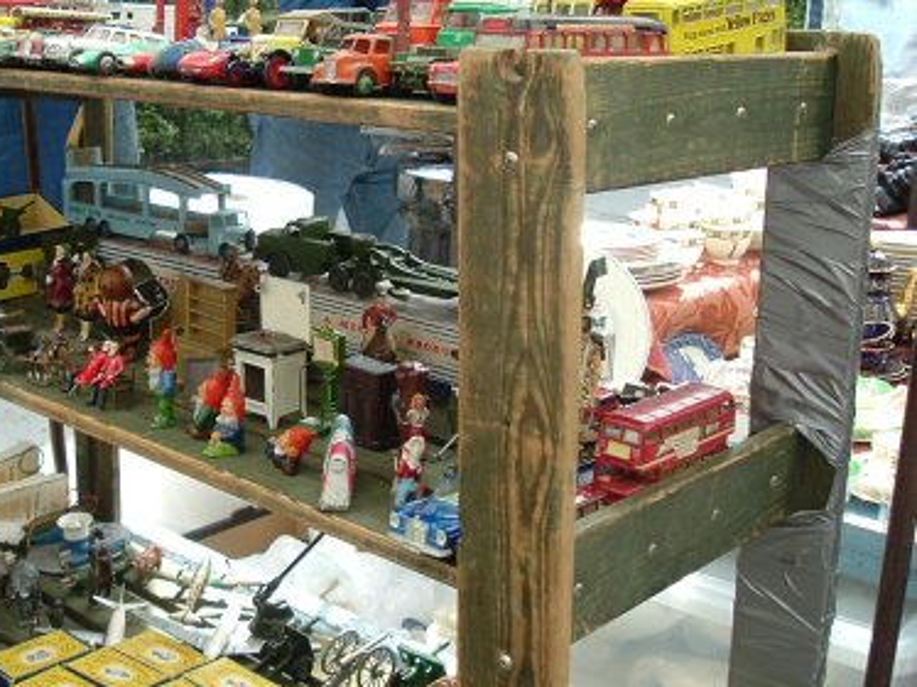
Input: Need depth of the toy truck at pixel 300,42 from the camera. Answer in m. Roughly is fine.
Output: 1.6
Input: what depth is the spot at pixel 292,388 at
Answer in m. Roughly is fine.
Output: 1.8
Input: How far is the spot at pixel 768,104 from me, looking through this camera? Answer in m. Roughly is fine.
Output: 1.6
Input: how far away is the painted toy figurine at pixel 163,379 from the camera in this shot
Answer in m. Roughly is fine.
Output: 1.8
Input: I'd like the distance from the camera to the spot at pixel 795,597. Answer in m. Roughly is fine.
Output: 1.7
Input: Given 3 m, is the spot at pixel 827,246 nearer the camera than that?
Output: yes
